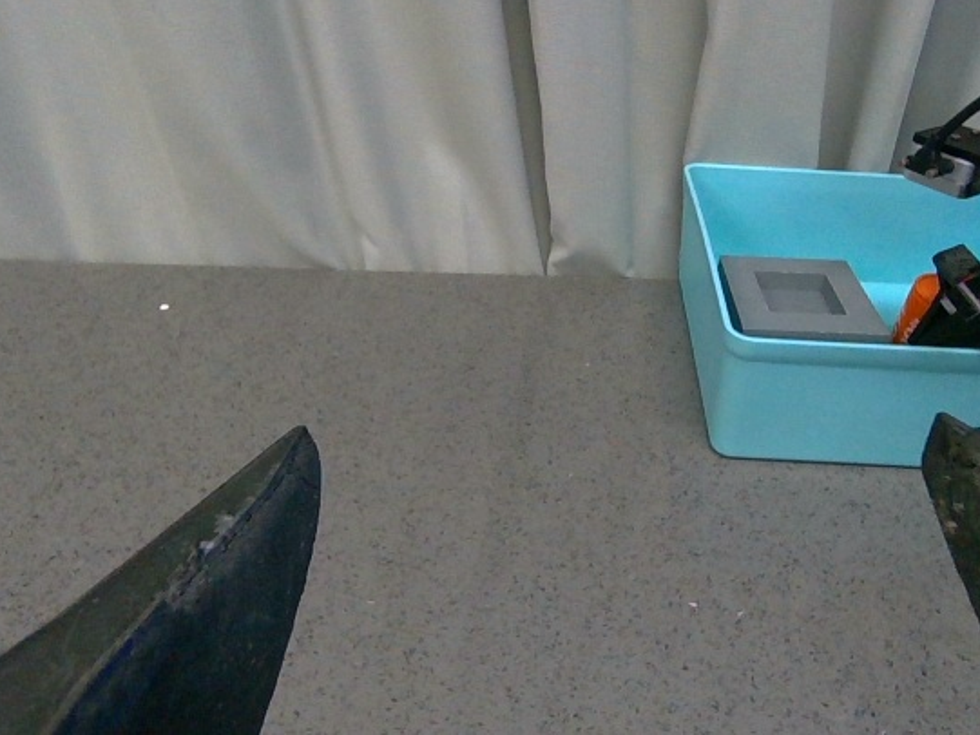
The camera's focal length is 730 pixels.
[INFO] sideways offset of the box at <781, 399> from fingertips: right by 130 millimeters
[INFO] remaining stroke from the fingertips to the box at <781, 399>: 263 millimeters
